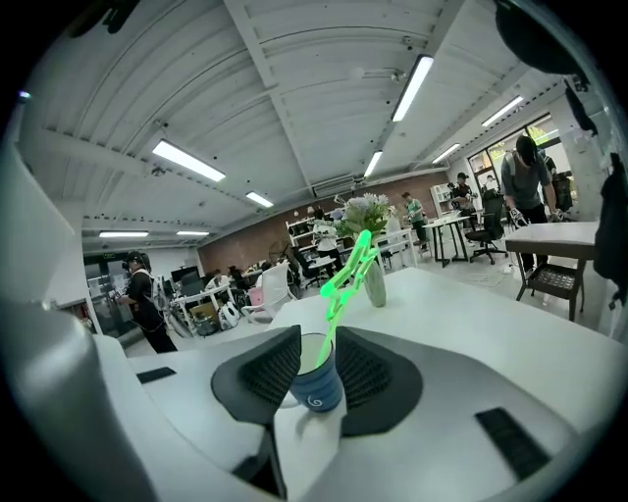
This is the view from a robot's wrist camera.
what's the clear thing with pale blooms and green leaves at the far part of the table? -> It's a vase of flowers.
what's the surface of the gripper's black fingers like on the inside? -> The inner faces are textured with rows of small ridges or bumps.
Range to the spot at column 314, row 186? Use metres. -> 4.71 m
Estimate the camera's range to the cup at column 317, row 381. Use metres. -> 0.14 m
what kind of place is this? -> open office or workshop space
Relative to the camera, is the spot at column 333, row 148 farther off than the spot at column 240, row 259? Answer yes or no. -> no
